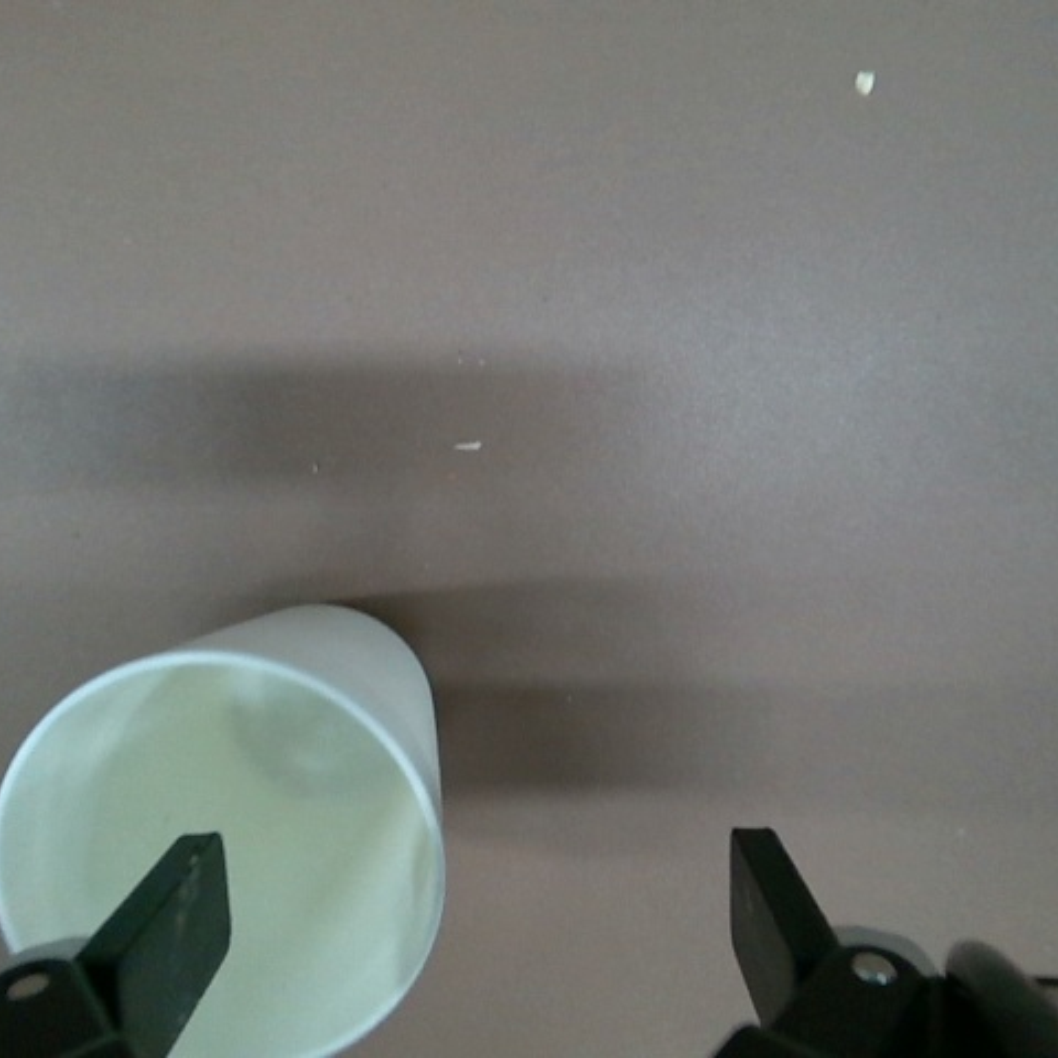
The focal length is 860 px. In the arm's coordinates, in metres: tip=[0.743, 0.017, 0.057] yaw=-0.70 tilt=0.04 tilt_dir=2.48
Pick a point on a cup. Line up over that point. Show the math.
Cup: pixel (276, 732)
Going straight down, the gripper lands at: (499, 737)
Offset right in the picture ≈ -0.058 m
Offset up in the picture ≈ 0.002 m
Picture right, in the arm's axes = (cos(yaw), sin(yaw)) = (cos(-0.70), sin(-0.70)) = (0.765, -0.644)
Picture up, in the arm's axes = (-sin(yaw), cos(yaw)) = (0.644, 0.765)
Move = offset right · picture right + offset up · picture up = -0.058 · (0.765, -0.644) + 0.002 · (0.644, 0.765) = (-0.043, 0.039) m
Goal = tip + move = (0.743, 0.017) + (-0.043, 0.039) = (0.700, 0.056) m
Distance to move = √((-0.043)² + 0.039²) = 0.058 m
Lined up before the move (within 0.02 m)? 0.058 ≥ 0.02, so no
